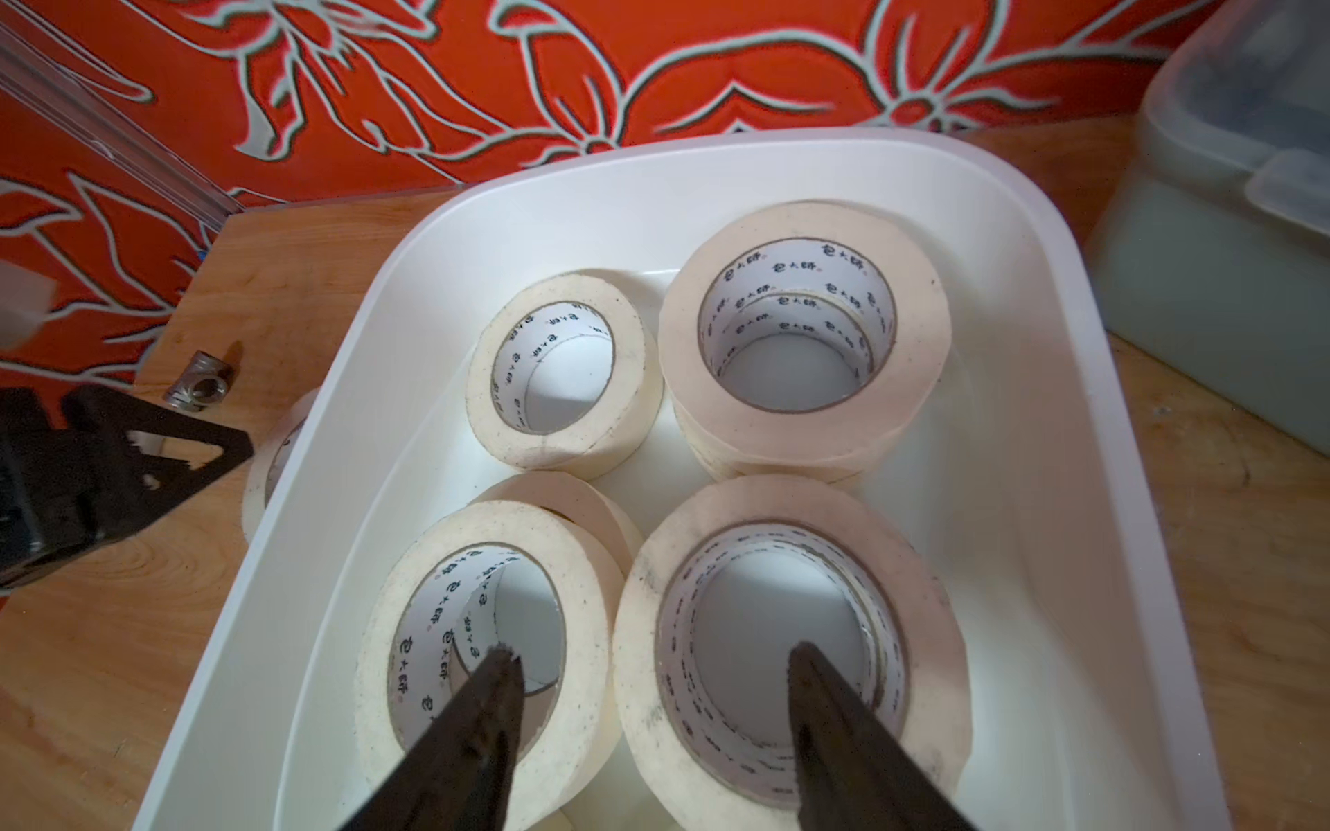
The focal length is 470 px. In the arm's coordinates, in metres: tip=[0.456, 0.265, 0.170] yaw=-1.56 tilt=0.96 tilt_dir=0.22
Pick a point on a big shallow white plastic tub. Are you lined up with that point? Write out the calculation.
Big shallow white plastic tub: pixel (1105, 690)
Going straight down, the gripper lands at: (743, 662)
Error right in the picture ≈ 0.109 m
Error up in the picture ≈ -0.005 m
Picture right, in the arm's axes = (cos(yaw), sin(yaw)) = (cos(-1.56), sin(-1.56)) = (0.011, -1.000)
Picture up, in the arm's axes = (-sin(yaw), cos(yaw)) = (1.000, 0.011)
Move = error right × picture right + error up × picture up = 0.109 × (0.011, -1.000) + (-0.005) × (1.000, 0.011) = (-0.004, -0.109) m
New position = tip + move = (0.456, 0.265) + (-0.004, -0.109) = (0.452, 0.156) m
Distance to move = √((-0.004)² + (-0.109)²) = 0.109 m
Lined up (within 0.02 m)? 0.109 ≥ 0.02, so no
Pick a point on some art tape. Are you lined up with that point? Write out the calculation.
Art tape: pixel (810, 269)
Going straight down, the gripper lands at: (743, 662)
Error right in the picture ≈ 0.053 m
Error up in the picture ≈ 0.162 m
Picture right, in the arm's axes = (cos(yaw), sin(yaw)) = (cos(-1.56), sin(-1.56)) = (0.011, -1.000)
Picture up, in the arm's axes = (-sin(yaw), cos(yaw)) = (1.000, 0.011)
Move = error right × picture right + error up × picture up = 0.053 × (0.011, -1.000) + 0.162 × (1.000, 0.011) = (0.163, -0.051) m
New position = tip + move = (0.456, 0.265) + (0.163, -0.051) = (0.619, 0.214) m
Distance to move = √(0.163² + (-0.051)²) = 0.171 m
Lined up (within 0.02 m)? 0.171 ≥ 0.02, so no
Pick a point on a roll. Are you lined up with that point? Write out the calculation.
Roll: pixel (570, 307)
Going straight down, the gripper lands at: (743, 662)
Error right in the picture ≈ -0.088 m
Error up in the picture ≈ 0.185 m
Picture right, in the arm's axes = (cos(yaw), sin(yaw)) = (cos(-1.56), sin(-1.56)) = (0.011, -1.000)
Picture up, in the arm's axes = (-sin(yaw), cos(yaw)) = (1.000, 0.011)
Move = error right × picture right + error up × picture up = -0.088 × (0.011, -1.000) + 0.185 × (1.000, 0.011) = (0.184, 0.090) m
New position = tip + move = (0.456, 0.265) + (0.184, 0.090) = (0.640, 0.355) m
Distance to move = √(0.184² + 0.090²) = 0.205 m
Lined up (within 0.02 m)? 0.205 ≥ 0.02, so no
